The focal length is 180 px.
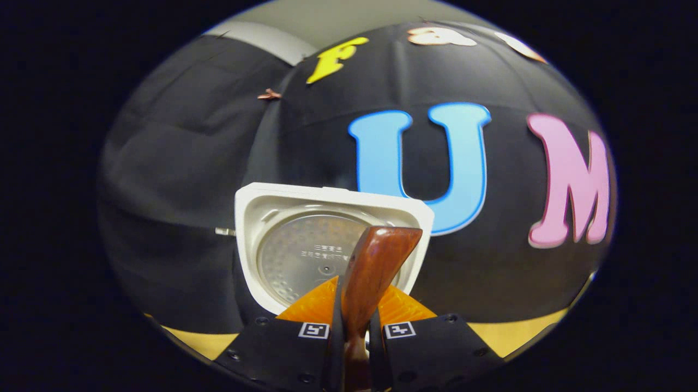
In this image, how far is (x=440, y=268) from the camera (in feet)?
1.043

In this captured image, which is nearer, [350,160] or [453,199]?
[453,199]

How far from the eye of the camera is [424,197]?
0.322 meters

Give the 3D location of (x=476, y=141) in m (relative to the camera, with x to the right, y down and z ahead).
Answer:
(0.241, -0.130, 0.254)

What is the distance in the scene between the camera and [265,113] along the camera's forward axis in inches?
24.81

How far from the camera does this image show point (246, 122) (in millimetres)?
572

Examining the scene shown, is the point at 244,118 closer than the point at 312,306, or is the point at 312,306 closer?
the point at 312,306

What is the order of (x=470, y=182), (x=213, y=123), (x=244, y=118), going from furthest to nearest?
(x=244, y=118), (x=213, y=123), (x=470, y=182)

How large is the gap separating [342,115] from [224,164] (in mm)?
485

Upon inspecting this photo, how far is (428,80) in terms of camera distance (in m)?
0.288

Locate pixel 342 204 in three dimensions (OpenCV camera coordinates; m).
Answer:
(-0.008, 0.004, 0.171)

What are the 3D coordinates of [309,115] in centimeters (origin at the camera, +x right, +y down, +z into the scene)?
(-13.4, -31.6, 49.4)

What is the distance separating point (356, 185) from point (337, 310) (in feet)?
1.115

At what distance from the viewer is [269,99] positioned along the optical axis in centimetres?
62.5

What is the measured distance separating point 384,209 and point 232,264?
0.685 meters

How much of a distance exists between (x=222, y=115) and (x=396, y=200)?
0.744m

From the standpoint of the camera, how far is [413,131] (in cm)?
32.4

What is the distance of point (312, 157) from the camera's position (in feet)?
1.592

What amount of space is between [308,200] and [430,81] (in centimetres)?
40.9

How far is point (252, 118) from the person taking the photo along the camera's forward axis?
590 mm

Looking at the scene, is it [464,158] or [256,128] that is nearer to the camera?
[464,158]

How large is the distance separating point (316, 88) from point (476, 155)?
55.2cm

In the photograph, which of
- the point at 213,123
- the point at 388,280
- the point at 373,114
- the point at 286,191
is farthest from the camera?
the point at 213,123
